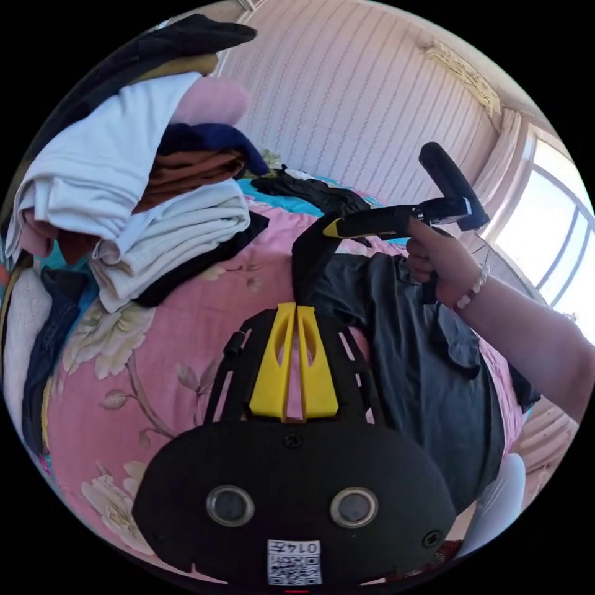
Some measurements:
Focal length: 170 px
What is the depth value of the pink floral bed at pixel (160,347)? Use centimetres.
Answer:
16.6cm.
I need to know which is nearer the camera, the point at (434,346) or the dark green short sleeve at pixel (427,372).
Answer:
The dark green short sleeve at pixel (427,372).
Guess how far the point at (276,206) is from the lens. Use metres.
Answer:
0.536m.
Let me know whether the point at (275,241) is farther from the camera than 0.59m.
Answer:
No.
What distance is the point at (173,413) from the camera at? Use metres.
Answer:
0.125m.
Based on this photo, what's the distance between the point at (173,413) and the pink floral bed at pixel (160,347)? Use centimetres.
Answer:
8.1cm.
